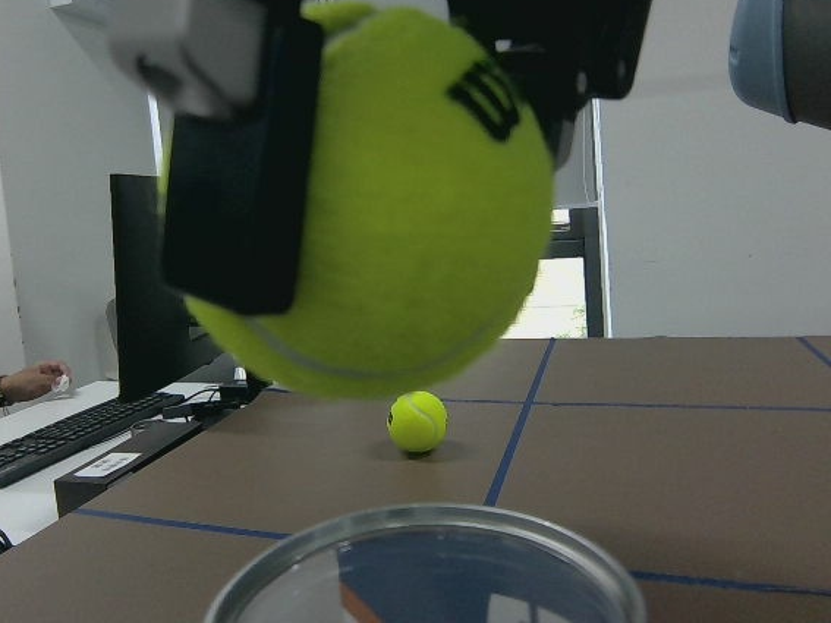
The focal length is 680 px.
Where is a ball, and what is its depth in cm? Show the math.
Position in the image: (428, 213)
Edges: (319, 393), (465, 32)
Apparent size = √((465 - 319)² + (393 - 32)²) = 389 px
Physical size ≈ 7.2 cm
Distance from the camera = focal length × physical size / apparent size = 680 × 7.2 / 389 = 12.6 cm
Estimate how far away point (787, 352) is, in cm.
103.8
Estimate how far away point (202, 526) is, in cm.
62.3
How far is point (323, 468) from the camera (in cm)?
73.7
